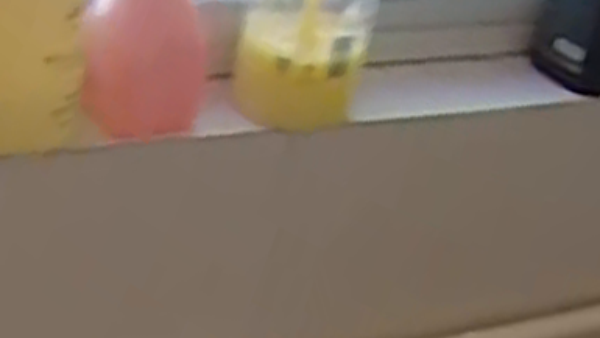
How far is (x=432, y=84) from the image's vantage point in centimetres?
93.0

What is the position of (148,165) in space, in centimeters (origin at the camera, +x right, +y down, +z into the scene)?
(-11.1, -0.2, 84.0)

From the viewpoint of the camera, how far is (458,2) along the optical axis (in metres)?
0.98

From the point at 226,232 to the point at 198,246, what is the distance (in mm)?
29

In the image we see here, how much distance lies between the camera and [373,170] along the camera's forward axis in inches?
37.50

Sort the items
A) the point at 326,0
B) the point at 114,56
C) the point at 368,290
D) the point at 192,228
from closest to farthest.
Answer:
the point at 114,56 < the point at 326,0 < the point at 192,228 < the point at 368,290

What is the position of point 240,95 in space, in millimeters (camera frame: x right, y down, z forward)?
(-42, -53, 820)

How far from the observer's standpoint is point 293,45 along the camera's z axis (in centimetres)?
81.5

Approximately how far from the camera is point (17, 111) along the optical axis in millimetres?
705

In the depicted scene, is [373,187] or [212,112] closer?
[212,112]

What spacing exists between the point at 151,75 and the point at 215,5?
0.11 meters

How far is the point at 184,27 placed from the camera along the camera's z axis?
2.455 feet

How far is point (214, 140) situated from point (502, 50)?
305 mm

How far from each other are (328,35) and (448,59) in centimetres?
23.5

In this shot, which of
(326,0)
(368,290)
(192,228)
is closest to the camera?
(326,0)

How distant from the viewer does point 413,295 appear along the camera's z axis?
1.19 meters

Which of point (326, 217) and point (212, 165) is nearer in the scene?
point (212, 165)

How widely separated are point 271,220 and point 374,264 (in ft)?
0.58

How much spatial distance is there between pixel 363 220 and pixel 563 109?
19.5 centimetres

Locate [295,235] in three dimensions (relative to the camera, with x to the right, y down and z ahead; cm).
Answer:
(-0.4, 5.8, 99.0)

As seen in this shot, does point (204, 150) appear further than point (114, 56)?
Yes

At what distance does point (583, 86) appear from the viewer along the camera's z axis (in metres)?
0.99

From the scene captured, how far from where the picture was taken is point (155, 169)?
851 millimetres
